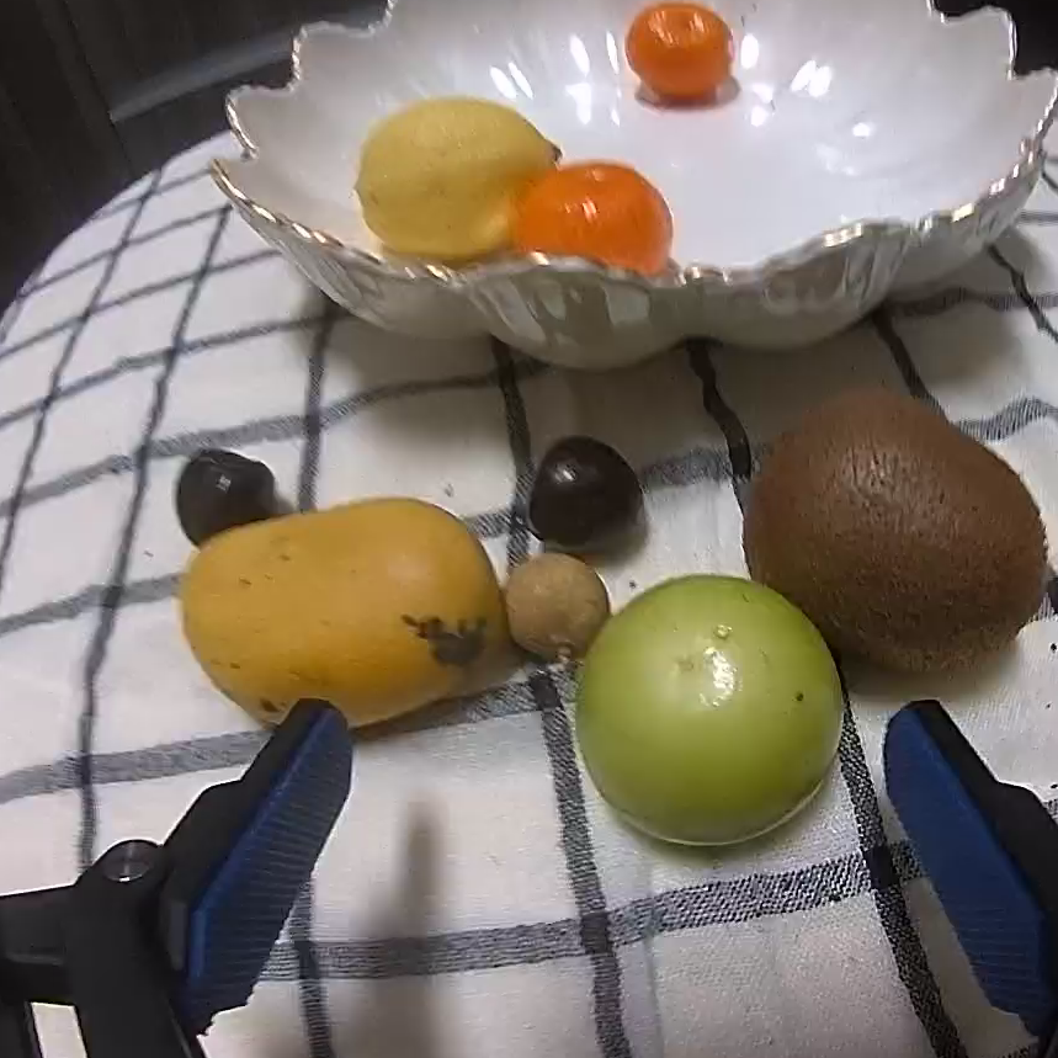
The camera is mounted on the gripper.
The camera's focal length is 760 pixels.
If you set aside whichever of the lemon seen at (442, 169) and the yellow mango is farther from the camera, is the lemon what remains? no
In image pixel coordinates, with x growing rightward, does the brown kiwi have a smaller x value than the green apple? no
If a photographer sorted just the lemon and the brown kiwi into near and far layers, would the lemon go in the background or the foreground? the background
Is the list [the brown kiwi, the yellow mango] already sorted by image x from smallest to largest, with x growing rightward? no
